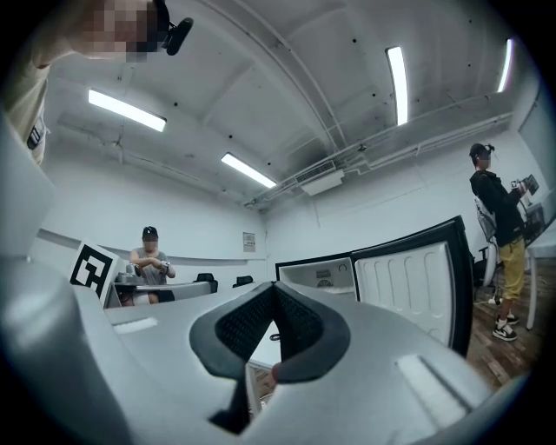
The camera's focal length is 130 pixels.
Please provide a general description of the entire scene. The photograph shows a white-walled room with bright ceiling lights, viewed through a wide-angle lens with a gripper in the foreground. An open appliance resembling a small refrigerator stands beyond the gripper. Several people are present, including one on the left behind a table and one standing on the right in yellow trousers.
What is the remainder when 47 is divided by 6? The remainder when 47 is divided by 6 is 5.
Please report the distance between the lens and pixel x=287, y=206. I need it in centimeters. 376 centimetres
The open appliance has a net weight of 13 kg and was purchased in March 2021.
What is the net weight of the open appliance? The net weight of the open appliance is 13 kg.
distance from camera to pixel x=267, y=136, in centimeters? 217 centimetres
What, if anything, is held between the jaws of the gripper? Nothing clearly visible
Can you see whether the fridge at x=317, y=275 or pixel x=272, y=125 is farther from the camera? pixel x=272, y=125
